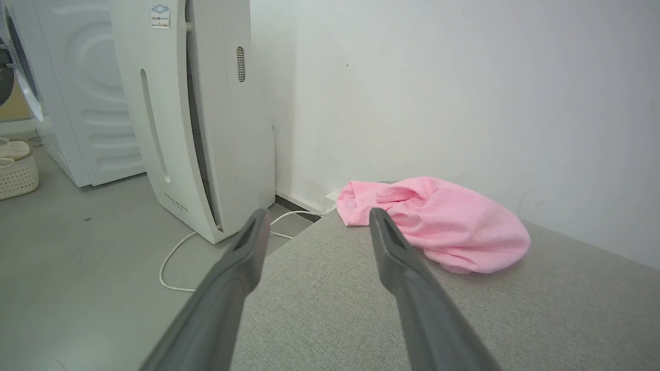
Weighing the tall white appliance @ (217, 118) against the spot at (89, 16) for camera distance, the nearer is the tall white appliance @ (217, 118).
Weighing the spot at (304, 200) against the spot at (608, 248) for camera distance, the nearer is the spot at (608, 248).
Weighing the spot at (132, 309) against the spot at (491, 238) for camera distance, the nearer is the spot at (491, 238).
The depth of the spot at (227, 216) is 857 millimeters.
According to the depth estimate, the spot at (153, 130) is 791 millimeters from the camera.
